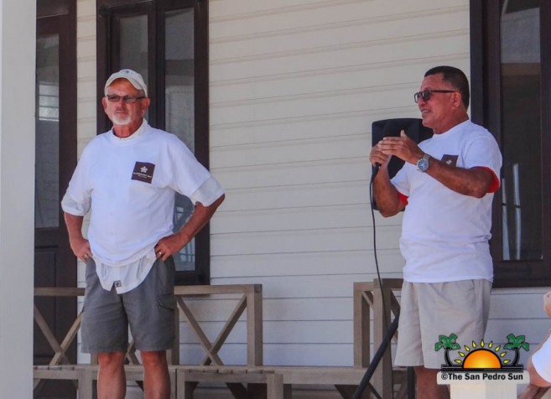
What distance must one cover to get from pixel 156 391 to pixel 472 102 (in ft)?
8.61

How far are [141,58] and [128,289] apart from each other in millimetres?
3993

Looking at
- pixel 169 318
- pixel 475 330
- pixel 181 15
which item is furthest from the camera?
pixel 181 15

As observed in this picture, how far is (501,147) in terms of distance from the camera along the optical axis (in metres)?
9.25

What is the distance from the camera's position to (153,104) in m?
11.2

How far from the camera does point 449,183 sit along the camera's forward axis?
6.30m

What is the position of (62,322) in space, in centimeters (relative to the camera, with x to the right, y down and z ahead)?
(-133, 77, 1134)

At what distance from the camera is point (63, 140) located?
454 inches

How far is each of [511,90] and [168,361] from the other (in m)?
2.61

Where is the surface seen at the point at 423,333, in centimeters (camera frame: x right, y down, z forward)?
(53, 48, 649)

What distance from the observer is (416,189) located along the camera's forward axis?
267 inches

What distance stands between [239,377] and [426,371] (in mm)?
2832

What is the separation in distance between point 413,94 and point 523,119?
0.74m

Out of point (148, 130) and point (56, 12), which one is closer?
point (148, 130)

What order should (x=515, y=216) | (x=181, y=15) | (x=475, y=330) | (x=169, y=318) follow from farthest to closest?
(x=181, y=15)
(x=515, y=216)
(x=169, y=318)
(x=475, y=330)

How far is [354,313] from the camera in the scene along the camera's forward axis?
933 centimetres

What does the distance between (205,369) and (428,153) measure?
10.5 feet

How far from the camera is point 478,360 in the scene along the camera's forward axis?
3.20 metres

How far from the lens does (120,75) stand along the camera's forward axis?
7.95 meters

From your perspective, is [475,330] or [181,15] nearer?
[475,330]

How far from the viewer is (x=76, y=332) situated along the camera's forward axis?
1086 centimetres

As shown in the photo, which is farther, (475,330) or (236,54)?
(236,54)

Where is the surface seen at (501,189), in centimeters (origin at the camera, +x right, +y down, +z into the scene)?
(114, -5, 918)
